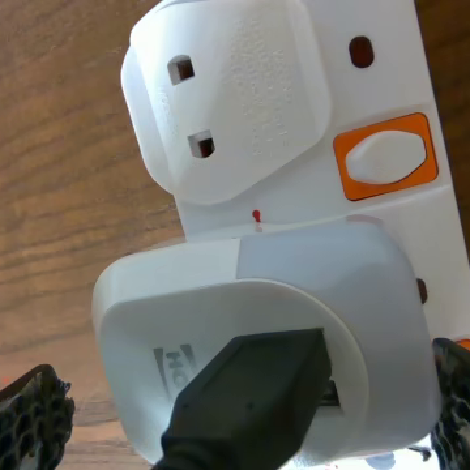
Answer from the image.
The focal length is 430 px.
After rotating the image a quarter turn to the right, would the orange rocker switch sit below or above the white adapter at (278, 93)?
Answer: Below
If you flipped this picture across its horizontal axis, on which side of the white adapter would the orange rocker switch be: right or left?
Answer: Right
